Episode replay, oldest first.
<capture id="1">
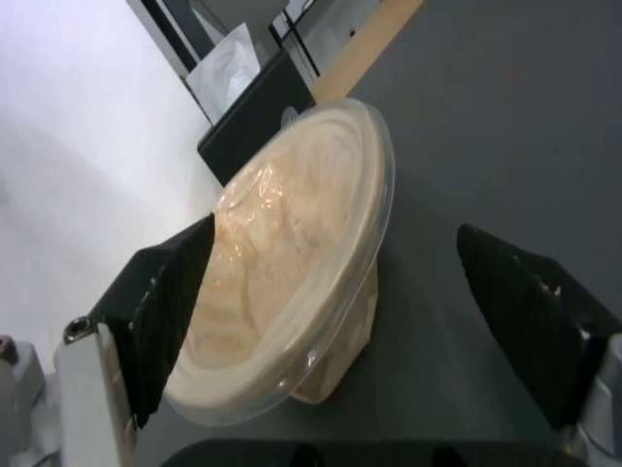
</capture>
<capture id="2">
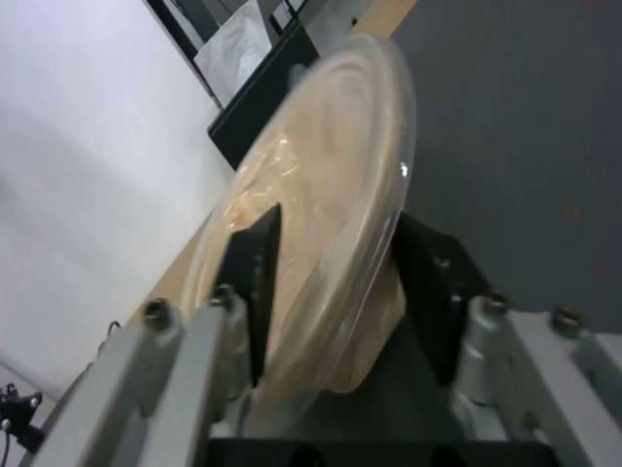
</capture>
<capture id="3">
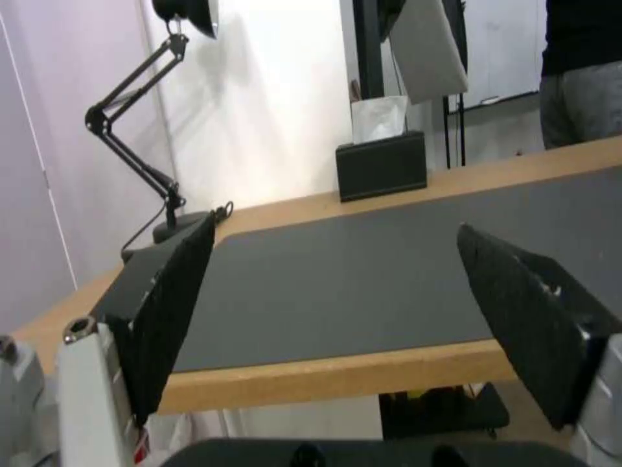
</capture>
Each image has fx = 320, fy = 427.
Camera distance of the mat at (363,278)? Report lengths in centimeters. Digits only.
37.6
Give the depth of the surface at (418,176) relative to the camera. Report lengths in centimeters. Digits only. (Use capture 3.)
68.7
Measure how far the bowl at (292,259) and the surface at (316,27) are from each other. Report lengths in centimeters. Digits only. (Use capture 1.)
269.7
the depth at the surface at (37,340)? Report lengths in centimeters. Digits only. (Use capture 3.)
40.8
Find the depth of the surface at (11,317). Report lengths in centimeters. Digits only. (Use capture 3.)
82.7
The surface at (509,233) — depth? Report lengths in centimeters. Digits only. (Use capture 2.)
13.9
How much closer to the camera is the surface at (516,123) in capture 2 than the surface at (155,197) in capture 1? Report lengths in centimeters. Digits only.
45.2
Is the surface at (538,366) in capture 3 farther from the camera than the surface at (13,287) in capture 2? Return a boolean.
false
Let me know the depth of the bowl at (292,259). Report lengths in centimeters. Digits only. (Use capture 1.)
21.0
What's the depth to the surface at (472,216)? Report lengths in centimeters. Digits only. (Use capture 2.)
15.9
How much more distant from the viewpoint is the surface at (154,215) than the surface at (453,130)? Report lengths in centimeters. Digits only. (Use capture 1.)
40.2
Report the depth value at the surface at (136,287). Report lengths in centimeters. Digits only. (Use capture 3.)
8.6
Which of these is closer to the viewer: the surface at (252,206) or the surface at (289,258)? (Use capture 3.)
surface at (289,258)
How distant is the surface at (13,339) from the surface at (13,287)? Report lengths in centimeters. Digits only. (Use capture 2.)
7.3
